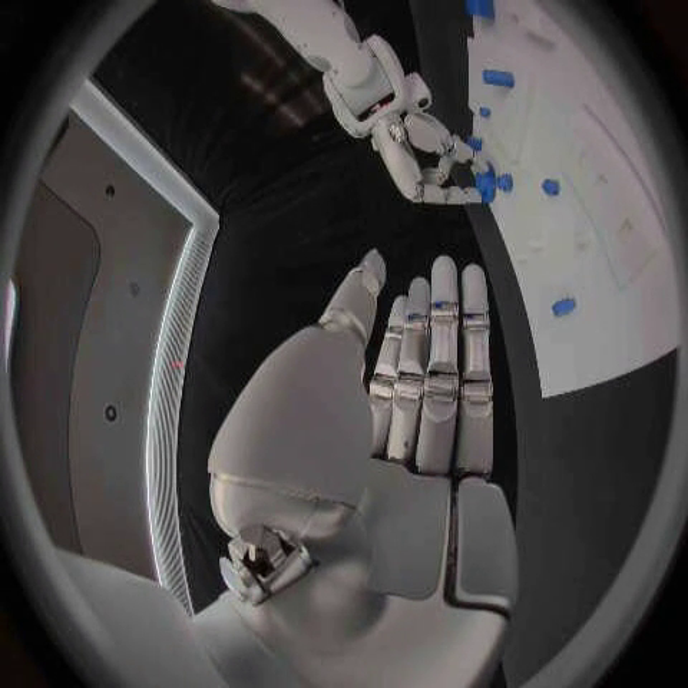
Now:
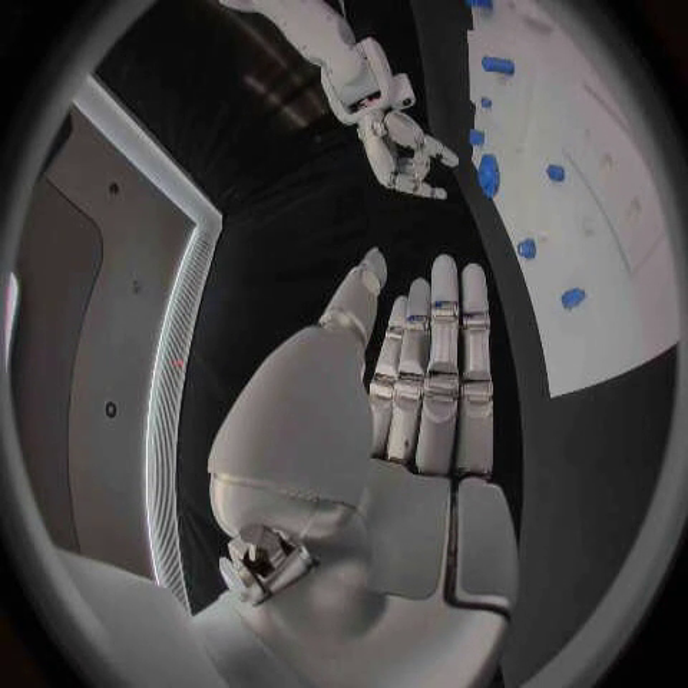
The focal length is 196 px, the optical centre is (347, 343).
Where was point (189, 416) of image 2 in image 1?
[189, 417]
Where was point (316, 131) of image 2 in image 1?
[314, 131]
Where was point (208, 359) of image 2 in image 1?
[207, 359]
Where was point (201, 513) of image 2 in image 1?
[201, 513]
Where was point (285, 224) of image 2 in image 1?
[283, 224]
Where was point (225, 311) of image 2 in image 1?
[224, 312]
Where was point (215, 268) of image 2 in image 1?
[213, 268]
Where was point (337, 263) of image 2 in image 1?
[335, 263]
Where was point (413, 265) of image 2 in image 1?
[411, 266]
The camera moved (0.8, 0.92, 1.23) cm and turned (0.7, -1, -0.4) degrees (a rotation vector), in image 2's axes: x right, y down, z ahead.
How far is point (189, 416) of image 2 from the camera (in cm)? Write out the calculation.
Match in image 1: (189, 417)
Lens distortion: too large to triangulate
Depth by eye ≈ 96.0 cm
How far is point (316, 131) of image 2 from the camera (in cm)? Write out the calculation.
Match in image 1: (314, 131)
Lens distortion: too large to triangulate
Depth by eye ≈ 96.5 cm
